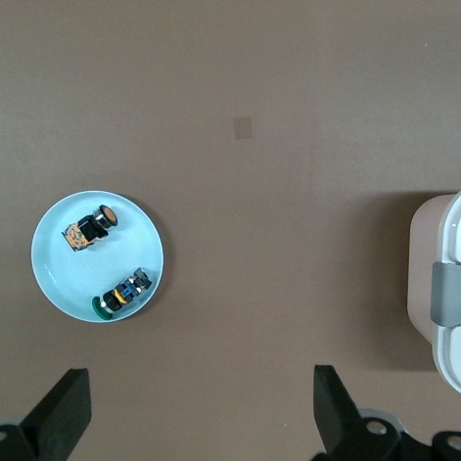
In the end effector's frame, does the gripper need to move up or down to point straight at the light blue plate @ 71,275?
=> Down.
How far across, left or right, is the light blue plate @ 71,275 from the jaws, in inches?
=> 8.4in to the left.
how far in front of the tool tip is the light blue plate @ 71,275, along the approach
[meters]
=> 0.376m.
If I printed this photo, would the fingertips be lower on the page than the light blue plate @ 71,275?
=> Yes.
